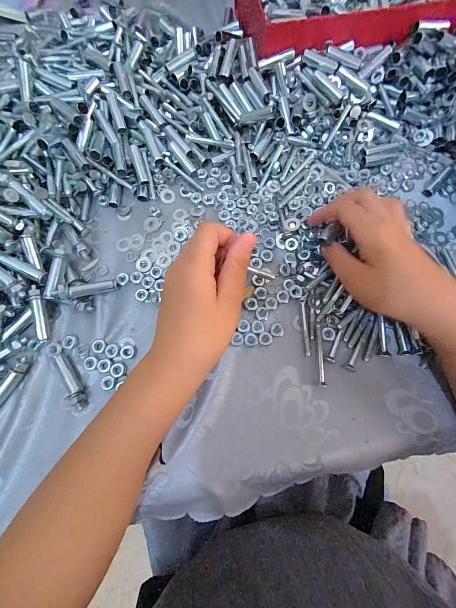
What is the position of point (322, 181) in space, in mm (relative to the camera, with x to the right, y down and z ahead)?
(106, -138, 290)

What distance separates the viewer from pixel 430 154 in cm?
30.0

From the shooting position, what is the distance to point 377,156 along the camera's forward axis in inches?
11.57

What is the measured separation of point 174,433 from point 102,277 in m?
0.169

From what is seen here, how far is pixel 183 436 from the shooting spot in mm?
234

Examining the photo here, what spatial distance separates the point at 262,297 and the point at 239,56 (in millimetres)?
281

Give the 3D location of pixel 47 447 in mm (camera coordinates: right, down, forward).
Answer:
(-159, 126, 235)

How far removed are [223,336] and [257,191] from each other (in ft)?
0.601

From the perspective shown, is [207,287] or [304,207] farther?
[304,207]

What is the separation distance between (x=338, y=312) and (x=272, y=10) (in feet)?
1.148

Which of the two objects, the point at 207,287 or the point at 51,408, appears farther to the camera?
the point at 51,408

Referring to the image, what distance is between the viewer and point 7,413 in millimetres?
239

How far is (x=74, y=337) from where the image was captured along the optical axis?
261mm

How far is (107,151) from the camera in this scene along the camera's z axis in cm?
28.9

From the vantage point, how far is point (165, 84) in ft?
1.059

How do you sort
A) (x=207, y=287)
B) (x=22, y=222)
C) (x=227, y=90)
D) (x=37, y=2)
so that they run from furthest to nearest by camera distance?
1. (x=37, y=2)
2. (x=227, y=90)
3. (x=22, y=222)
4. (x=207, y=287)

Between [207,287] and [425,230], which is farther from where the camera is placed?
[425,230]

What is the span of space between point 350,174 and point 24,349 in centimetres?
38.4

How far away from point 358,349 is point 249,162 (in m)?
0.230

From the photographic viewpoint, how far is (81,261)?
28.1 cm

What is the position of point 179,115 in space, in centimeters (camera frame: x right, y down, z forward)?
(-5.7, -22.2, 30.7)

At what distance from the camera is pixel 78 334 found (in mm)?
262

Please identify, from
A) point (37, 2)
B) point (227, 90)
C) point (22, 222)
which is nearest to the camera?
point (22, 222)
